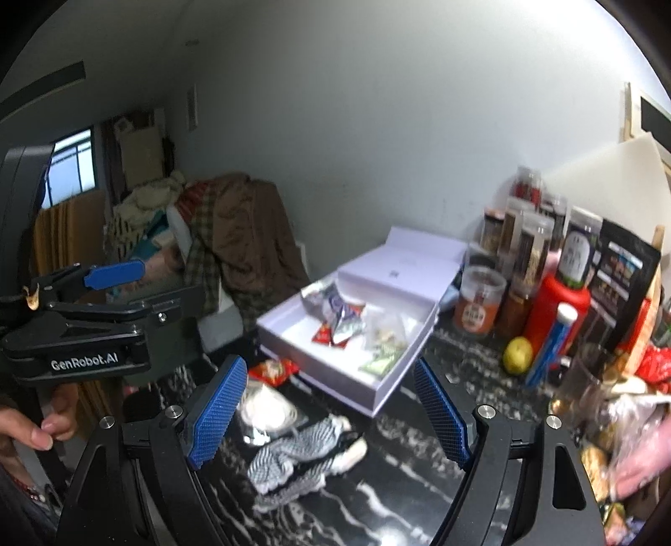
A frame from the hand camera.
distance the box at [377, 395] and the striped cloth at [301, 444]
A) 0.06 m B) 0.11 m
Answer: B)
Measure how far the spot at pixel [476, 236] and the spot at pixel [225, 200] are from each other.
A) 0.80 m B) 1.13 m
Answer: A)
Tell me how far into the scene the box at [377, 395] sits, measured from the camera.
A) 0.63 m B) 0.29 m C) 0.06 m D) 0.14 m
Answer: B)
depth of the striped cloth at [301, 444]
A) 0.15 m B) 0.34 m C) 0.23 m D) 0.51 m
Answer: C)
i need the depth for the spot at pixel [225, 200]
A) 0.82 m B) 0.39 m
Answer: A)
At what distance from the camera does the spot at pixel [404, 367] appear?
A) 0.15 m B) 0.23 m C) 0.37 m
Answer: C)
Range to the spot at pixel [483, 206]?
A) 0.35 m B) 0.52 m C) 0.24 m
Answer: B)
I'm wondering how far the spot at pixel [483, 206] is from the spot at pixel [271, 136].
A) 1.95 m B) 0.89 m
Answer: B)
